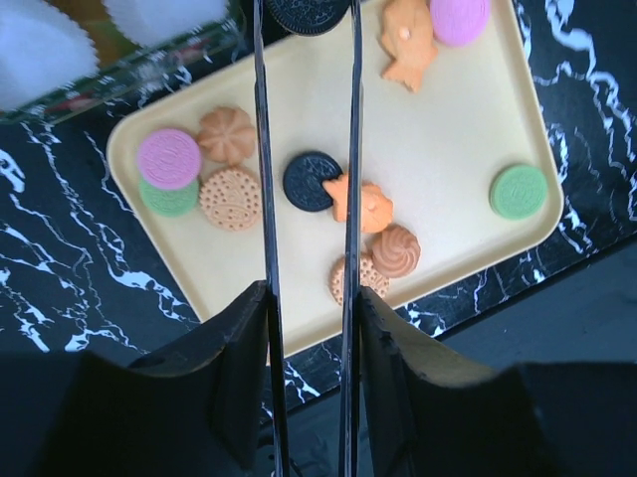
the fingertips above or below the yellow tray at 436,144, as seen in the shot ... below
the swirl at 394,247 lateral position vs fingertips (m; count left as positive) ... -0.059
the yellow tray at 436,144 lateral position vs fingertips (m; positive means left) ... -0.091
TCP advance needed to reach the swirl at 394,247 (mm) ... 110
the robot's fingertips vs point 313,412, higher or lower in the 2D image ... higher
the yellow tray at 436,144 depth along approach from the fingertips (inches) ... 6.7
